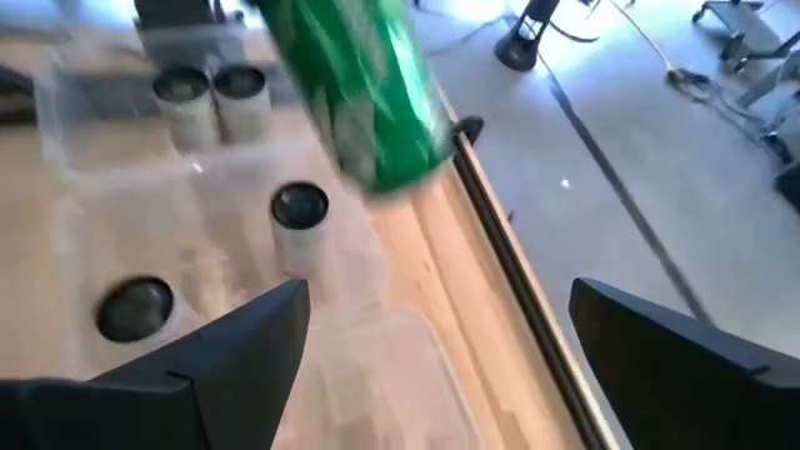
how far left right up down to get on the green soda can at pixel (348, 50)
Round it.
4 cm to the left and 7 cm up

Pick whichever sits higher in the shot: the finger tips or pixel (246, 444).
the finger tips

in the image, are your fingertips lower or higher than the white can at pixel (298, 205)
lower

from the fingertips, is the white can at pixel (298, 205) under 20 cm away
no

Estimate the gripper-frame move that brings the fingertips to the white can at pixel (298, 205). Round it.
11 cm to the left, 6 cm down and 26 cm forward

